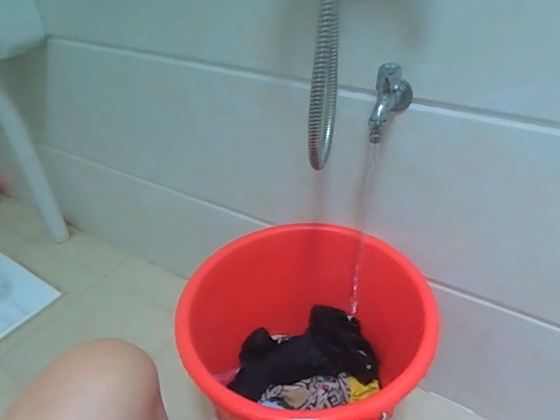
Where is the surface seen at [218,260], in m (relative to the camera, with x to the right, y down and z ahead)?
(-0.099, 0.081, 0.667)

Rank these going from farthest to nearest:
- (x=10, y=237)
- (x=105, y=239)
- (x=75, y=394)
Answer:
(x=105, y=239), (x=10, y=237), (x=75, y=394)

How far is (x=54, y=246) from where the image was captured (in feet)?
4.135

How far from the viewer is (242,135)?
1218 millimetres

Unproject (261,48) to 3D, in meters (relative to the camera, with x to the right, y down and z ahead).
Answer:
(-0.046, -0.389, 1.001)

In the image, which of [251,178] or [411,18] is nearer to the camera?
[411,18]

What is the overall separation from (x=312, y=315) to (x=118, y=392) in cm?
47.4

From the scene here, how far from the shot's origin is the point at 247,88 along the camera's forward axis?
100.7cm

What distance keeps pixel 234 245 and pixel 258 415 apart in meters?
0.285

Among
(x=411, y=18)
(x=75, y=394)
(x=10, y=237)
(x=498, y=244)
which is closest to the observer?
(x=75, y=394)

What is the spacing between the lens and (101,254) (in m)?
1.222

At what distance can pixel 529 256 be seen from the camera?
572 mm

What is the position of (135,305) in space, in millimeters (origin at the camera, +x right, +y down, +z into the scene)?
(-362, 240, 1049)

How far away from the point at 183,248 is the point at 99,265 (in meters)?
0.376

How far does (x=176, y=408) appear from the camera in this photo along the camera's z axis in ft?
2.891

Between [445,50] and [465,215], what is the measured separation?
235 millimetres

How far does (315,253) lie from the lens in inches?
29.17

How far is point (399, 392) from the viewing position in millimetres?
484

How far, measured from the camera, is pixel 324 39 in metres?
0.390

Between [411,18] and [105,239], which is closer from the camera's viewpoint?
[411,18]

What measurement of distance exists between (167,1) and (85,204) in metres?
0.844

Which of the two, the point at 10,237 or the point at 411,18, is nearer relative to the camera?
the point at 411,18

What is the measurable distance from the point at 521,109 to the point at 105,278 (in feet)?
3.404
